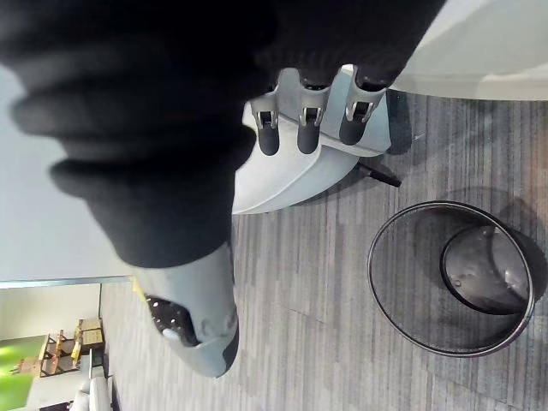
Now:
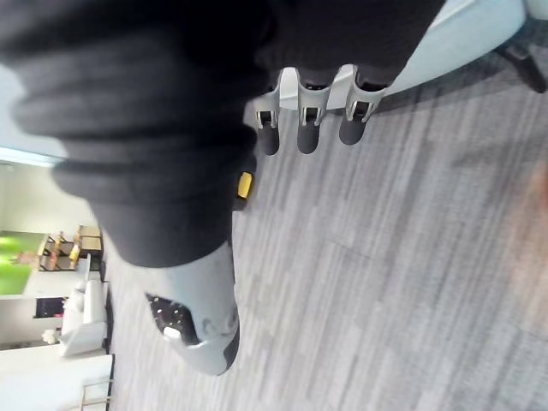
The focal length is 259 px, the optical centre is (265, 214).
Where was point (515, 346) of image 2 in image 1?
[430, 387]
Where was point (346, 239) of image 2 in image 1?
[304, 308]
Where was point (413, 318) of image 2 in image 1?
[361, 373]
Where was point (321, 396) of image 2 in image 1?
out of view
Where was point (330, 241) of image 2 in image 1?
[293, 310]
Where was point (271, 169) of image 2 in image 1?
[240, 251]
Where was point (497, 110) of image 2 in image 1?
[374, 199]
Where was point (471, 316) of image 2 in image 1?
[397, 365]
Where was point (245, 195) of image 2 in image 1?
hidden
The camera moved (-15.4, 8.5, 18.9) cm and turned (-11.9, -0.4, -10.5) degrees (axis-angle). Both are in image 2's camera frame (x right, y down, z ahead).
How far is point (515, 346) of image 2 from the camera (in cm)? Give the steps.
Match in image 1: (430, 387)
Lens distortion: too large to triangulate
Depth ≈ 47.5 cm
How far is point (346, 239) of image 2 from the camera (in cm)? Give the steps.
Match in image 1: (304, 308)
Lens distortion: small
Without the rotation = (304, 308) rotated by (11.9, 0.4, 10.5) degrees = (292, 256)
Disparity in x = 292 - 346 = -54 px
Pixels from centre = 292 - 265 = 27 px
Depth = (focal length × move right - pixels from centre × move ahead) / disparity = (259 × (-15.4) - 27 × 18.9) / (-54) = (-3988.6 - 510.3) / (-54) = -4498.9 / (-54) = 83.3 cm
